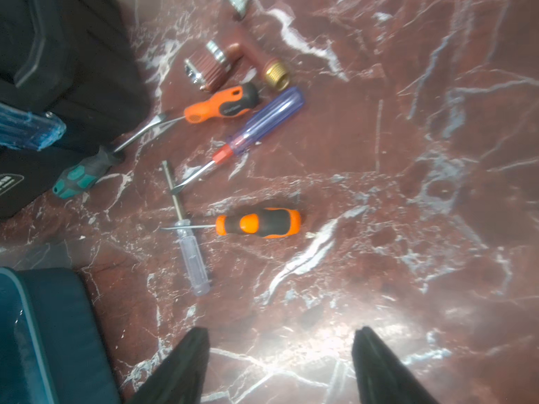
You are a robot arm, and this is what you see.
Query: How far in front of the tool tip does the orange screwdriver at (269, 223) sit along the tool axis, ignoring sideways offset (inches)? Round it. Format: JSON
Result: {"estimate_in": 5}
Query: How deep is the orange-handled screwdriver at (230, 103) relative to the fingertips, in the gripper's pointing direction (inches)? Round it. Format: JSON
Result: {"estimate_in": 7}
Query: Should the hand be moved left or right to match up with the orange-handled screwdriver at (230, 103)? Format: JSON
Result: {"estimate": "left"}
